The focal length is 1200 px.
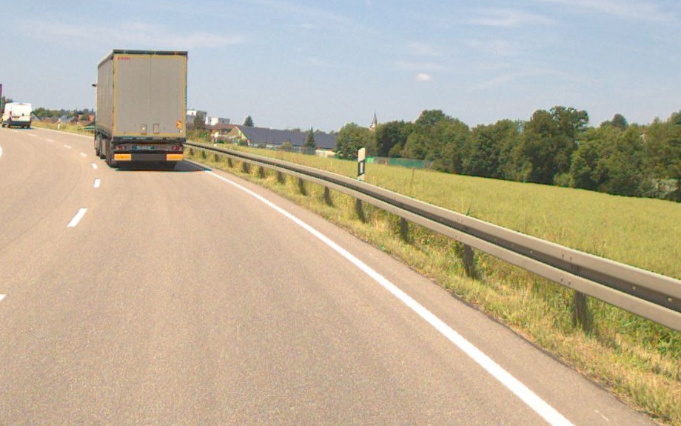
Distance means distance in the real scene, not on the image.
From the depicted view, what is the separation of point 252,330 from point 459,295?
293 centimetres

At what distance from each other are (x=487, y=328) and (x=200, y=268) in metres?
4.67

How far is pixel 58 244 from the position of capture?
15.9 metres

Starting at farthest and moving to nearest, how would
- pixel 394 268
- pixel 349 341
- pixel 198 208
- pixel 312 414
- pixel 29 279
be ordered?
pixel 198 208, pixel 394 268, pixel 29 279, pixel 349 341, pixel 312 414

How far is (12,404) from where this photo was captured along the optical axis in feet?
22.0

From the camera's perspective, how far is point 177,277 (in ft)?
41.3

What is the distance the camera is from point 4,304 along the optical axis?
34.3 ft

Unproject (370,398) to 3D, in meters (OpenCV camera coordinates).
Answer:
(0.17, 1.04, 7.13)

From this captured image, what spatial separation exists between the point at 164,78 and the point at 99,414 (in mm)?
33958

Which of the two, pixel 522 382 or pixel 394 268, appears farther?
pixel 394 268

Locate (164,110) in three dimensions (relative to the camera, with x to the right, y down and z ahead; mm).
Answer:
(-5917, -3286, 39826)

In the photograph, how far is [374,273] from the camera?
43.8ft

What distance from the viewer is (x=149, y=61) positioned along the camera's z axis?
3956 cm

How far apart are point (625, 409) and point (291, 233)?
1154cm

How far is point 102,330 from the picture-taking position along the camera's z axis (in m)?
9.13

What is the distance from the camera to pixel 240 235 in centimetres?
1776

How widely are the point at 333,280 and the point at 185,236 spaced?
542 centimetres

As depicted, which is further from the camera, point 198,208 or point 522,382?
point 198,208

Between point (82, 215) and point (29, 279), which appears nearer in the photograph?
point (29, 279)

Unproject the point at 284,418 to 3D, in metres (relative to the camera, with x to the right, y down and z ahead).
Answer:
(-0.31, 1.07, 6.60)

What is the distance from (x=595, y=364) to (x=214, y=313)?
3.36 metres

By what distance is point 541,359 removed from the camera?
27.3 feet

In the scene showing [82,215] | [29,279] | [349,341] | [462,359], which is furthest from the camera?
[82,215]
